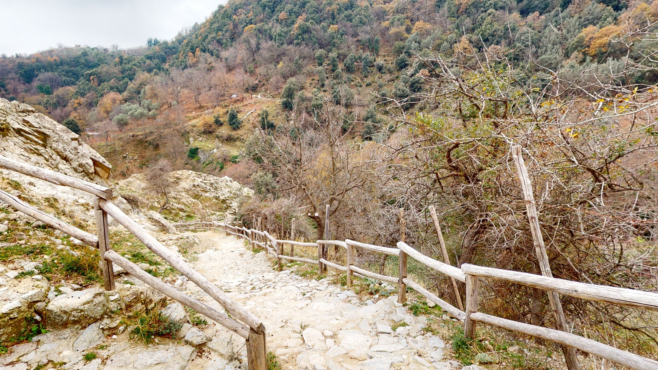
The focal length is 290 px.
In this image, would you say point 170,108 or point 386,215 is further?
point 170,108

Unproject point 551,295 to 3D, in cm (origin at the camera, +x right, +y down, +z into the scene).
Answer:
(219, 111, 326)

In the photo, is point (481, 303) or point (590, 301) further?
point (481, 303)

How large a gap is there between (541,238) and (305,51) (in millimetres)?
48688

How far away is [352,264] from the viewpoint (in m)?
6.66

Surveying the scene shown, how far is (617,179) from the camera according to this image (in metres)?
4.85

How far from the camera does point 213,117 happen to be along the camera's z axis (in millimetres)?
36281

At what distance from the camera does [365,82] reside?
4076cm

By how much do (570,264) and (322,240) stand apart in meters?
4.31

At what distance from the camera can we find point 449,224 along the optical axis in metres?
6.36

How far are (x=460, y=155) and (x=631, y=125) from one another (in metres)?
1.84

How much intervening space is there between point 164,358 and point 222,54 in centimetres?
5899

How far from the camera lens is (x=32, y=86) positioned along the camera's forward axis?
42.4 metres

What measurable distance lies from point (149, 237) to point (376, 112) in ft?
41.4

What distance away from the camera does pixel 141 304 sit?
283 centimetres

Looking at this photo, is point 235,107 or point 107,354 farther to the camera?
point 235,107

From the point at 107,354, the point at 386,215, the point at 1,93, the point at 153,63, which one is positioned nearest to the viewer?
the point at 107,354

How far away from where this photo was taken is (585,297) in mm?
2401

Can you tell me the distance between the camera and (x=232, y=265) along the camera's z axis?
31.8ft

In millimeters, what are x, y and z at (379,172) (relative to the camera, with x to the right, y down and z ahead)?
(931, -251, 6065)

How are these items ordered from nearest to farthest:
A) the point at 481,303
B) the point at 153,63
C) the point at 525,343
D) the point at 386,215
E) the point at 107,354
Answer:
the point at 107,354
the point at 525,343
the point at 481,303
the point at 386,215
the point at 153,63

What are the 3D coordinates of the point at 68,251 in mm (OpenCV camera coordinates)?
(-3346, 855, 3211)

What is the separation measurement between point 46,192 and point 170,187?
16.4 meters
